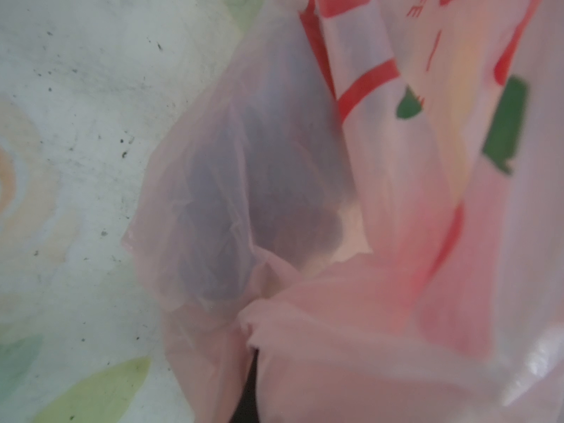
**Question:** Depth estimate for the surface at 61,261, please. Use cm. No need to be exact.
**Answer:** 10 cm

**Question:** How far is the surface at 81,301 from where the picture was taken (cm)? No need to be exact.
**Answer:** 11 cm

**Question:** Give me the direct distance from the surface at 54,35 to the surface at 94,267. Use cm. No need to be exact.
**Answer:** 10 cm

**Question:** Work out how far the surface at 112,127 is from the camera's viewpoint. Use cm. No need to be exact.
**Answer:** 11 cm

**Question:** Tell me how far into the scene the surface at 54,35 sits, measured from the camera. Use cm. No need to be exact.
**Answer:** 11 cm

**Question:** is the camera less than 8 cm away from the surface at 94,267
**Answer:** No

